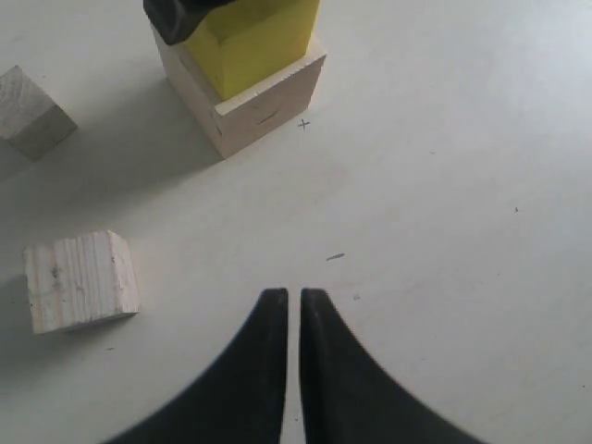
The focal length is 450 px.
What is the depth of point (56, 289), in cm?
26.0
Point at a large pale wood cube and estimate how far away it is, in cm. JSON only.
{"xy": [80, 277], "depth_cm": 26.3}
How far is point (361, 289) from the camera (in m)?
0.332
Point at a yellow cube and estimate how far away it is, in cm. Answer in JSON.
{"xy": [247, 39], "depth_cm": 22.2}
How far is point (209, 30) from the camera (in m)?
0.211
